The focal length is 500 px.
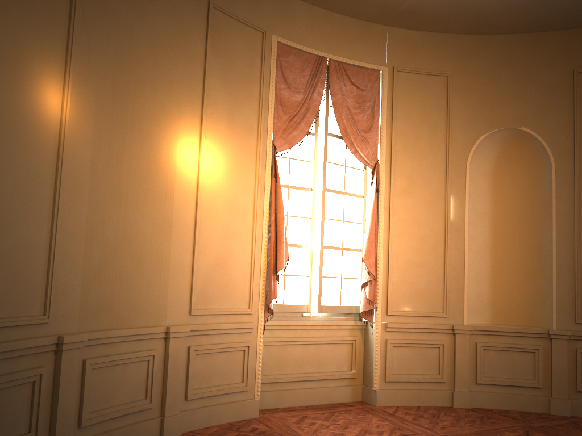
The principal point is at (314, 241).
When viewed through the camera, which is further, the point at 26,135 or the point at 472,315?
the point at 472,315

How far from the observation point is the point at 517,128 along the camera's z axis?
574 cm

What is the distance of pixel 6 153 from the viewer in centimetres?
274

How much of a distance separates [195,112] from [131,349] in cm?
206

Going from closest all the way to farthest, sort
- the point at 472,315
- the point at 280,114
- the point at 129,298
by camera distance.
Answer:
the point at 129,298 → the point at 280,114 → the point at 472,315

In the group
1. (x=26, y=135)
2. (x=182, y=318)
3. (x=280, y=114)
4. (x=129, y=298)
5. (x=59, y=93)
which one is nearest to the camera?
(x=26, y=135)

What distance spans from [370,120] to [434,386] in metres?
3.03

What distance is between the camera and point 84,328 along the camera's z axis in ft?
11.1

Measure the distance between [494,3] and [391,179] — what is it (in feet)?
6.87

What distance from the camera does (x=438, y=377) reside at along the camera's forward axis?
18.1 ft

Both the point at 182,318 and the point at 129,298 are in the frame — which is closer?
the point at 129,298

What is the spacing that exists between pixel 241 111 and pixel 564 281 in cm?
385

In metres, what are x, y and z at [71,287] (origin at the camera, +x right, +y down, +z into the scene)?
(-1.57, 0.30, 3.27)

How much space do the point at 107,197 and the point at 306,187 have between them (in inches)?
93.5

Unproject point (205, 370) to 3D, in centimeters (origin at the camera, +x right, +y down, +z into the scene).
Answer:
(-95, 113, 440)

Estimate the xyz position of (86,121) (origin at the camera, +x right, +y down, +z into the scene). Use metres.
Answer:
(-1.53, -0.81, 3.38)

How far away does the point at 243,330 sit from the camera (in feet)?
15.4

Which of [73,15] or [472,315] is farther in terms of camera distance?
[472,315]

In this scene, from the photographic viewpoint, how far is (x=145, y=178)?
391cm

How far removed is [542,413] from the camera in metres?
5.35

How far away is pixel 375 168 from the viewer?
562cm

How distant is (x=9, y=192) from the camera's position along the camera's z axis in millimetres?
2771

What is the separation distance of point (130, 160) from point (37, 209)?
0.93 metres
